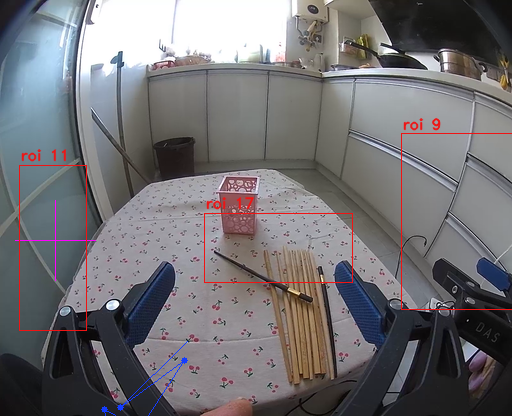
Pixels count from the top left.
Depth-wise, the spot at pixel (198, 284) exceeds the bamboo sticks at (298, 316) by 0.051 m.
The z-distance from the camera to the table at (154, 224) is 0.429 m.
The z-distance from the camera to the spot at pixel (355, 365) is 0.174 m.
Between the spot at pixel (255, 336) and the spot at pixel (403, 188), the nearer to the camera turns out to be the spot at pixel (255, 336).
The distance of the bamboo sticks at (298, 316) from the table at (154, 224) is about 0.373 m.
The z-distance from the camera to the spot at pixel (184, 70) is 0.972 m.
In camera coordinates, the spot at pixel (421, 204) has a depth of 0.574 m.
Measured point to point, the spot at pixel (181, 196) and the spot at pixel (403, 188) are 0.858 m apart.
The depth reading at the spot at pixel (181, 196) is 0.541 m.
